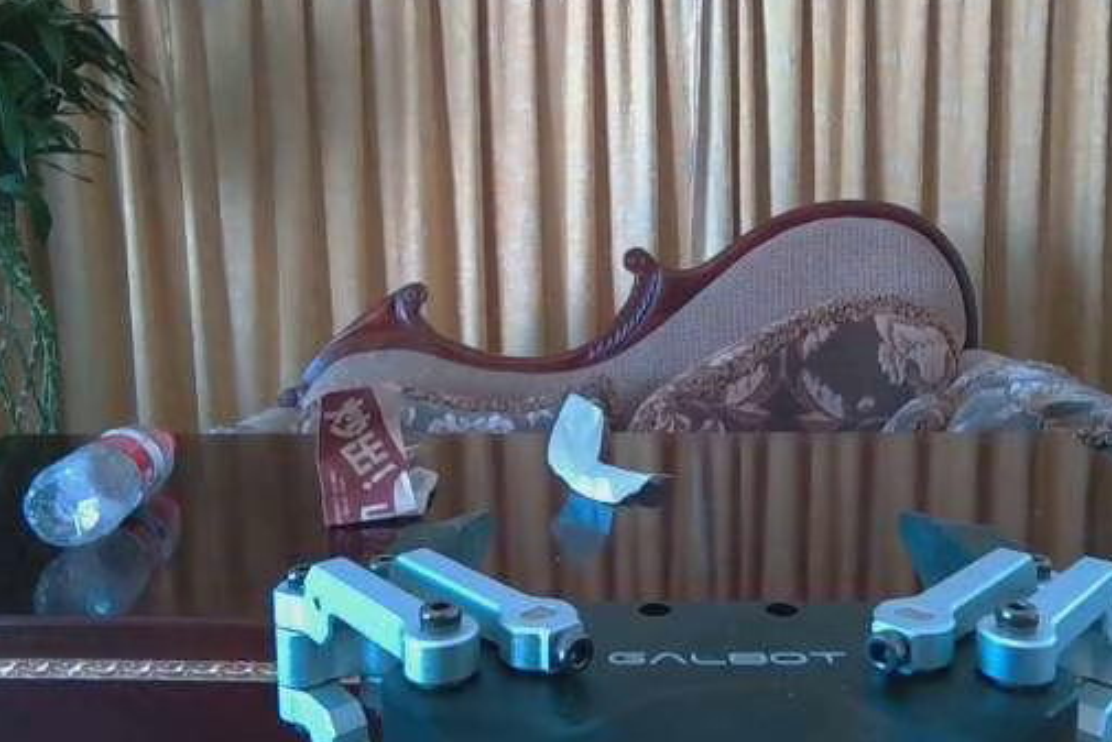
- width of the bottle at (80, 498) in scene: 61 millimetres
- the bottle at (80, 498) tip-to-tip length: 134 millimetres
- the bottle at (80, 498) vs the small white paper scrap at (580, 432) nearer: the bottle
